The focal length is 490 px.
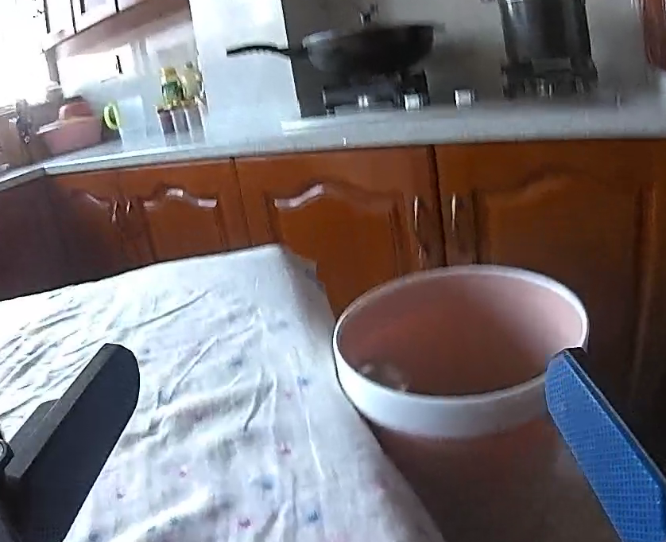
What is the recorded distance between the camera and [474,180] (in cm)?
81.6

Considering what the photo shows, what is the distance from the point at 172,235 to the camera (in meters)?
1.250

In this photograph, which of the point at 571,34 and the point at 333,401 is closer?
the point at 333,401

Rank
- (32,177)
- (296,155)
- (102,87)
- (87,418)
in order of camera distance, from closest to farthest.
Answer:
(87,418), (296,155), (32,177), (102,87)

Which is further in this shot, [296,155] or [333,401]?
[296,155]

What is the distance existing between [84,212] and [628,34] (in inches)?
66.02

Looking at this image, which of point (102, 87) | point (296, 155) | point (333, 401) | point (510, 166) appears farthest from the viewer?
point (102, 87)

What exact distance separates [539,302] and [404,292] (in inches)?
4.95

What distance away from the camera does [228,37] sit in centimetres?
127.0

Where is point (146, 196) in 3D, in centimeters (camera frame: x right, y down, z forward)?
(-50.3, -18.9, 124.4)

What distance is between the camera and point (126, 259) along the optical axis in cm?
139.5

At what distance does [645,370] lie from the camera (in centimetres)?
80.3

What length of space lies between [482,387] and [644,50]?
3.497 ft

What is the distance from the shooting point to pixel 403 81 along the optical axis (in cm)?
105.3

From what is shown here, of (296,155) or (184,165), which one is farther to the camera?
(184,165)

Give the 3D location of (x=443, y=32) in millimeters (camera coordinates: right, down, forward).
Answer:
(305, -648, 1208)

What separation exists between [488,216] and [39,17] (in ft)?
6.383

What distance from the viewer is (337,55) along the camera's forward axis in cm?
103.0

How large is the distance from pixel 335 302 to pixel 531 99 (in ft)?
1.954

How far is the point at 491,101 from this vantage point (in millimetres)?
884

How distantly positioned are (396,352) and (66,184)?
1.397 meters

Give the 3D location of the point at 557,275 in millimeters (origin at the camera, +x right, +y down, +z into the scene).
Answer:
(401, 17, 815)

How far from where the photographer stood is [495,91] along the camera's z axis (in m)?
0.964
